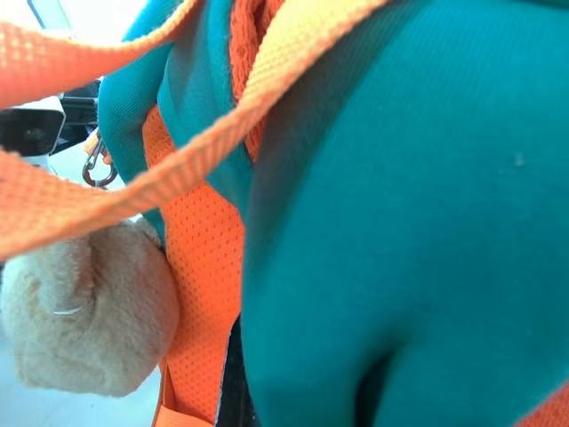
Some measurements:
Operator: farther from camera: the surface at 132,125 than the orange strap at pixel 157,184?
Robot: yes
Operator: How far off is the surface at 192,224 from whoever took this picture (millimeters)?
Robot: 108
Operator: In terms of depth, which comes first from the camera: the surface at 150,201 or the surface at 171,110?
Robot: surface at 150,201
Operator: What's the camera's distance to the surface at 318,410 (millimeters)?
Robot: 61
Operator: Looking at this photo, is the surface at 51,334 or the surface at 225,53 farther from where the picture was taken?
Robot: surface at 51,334
